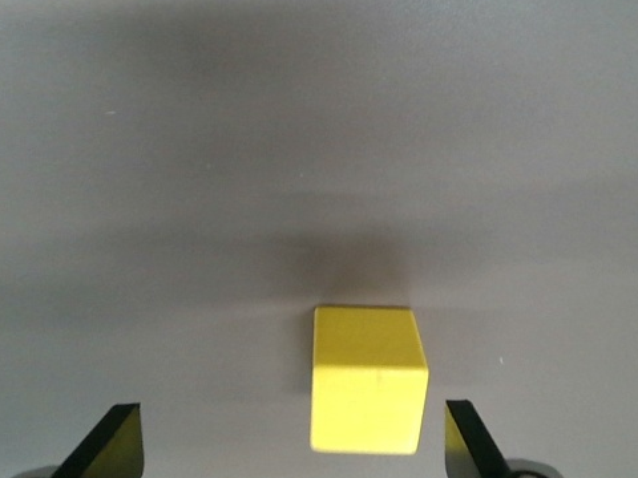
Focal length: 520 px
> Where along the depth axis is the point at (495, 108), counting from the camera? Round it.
approx. 0.21 m
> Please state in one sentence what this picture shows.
The picture shows a yellow block on a plain grey surface, with the dark tips of a gripper visible at the lower edge.
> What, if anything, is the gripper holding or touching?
The gripper does not appear to be holding or touching anything.
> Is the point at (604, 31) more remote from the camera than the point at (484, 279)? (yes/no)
no
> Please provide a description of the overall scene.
A smooth grey surface fills the view, marked by soft shadows and a few tiny pale specks. A solid yellow block rests on it in the lower part of the image. Two dark gripper fingers enter from the bottom edge, one on each side of the block.
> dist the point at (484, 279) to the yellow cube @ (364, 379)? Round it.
approx. 0.08 m
